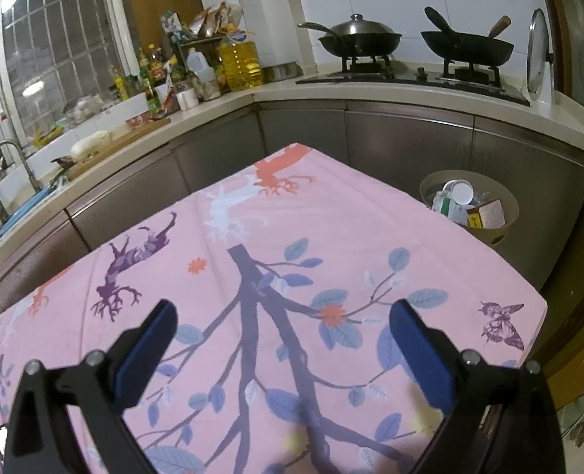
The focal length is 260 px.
What's the z-distance of the spot at pixel (439,383) from the camera? About 66 millimeters.
Locate the large oil jug and estimate the distance from the camera (millimeters). (240,65), 983 millimeters
Find the tabletop and give the pixel. (362,229)
Check whether the camera can see a dark wok. Answer yes or no. Yes.
How far is the spot at pixel (139,289) from me, looking through this camera? About 335 millimeters.
